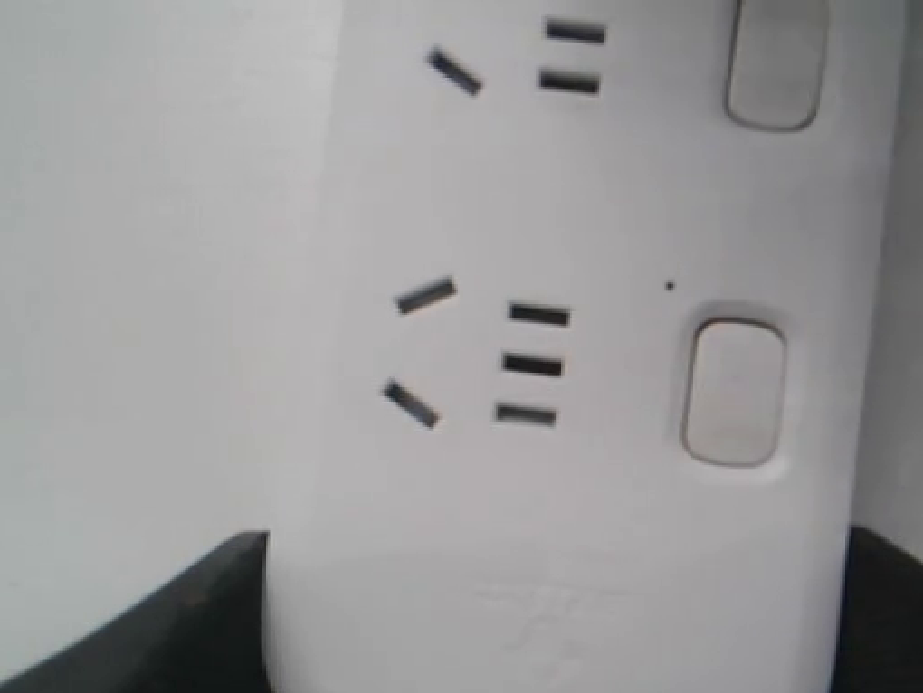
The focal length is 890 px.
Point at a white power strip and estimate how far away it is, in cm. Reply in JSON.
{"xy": [556, 560], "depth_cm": 11.0}
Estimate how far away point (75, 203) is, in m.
0.15
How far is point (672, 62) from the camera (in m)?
0.12
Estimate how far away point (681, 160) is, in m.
0.11
